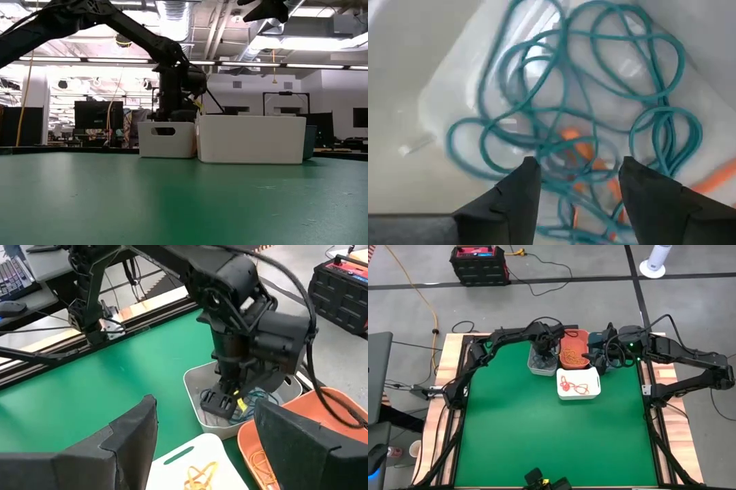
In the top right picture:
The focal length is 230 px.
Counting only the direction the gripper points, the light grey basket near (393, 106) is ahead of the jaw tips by 2.4cm.
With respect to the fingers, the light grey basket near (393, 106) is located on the left.
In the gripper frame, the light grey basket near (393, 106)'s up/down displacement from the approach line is 2.5cm up.
